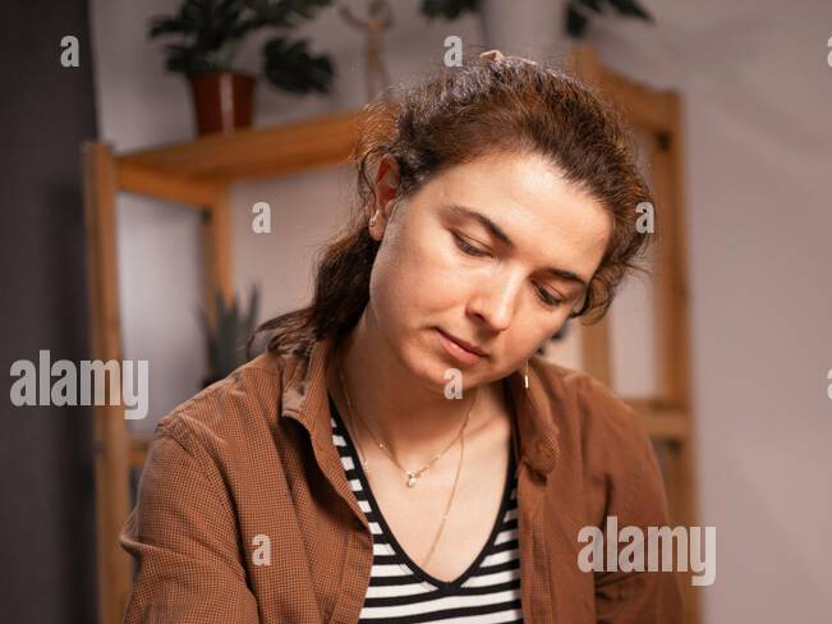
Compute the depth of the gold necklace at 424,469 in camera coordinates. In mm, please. 1719 millimetres
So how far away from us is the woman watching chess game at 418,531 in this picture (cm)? 168.4 centimetres
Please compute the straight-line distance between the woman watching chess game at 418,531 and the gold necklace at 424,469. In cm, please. 5.9 centimetres
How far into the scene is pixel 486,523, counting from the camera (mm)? 1707 millimetres
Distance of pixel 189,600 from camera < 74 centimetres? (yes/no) no
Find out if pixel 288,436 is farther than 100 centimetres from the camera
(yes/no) yes
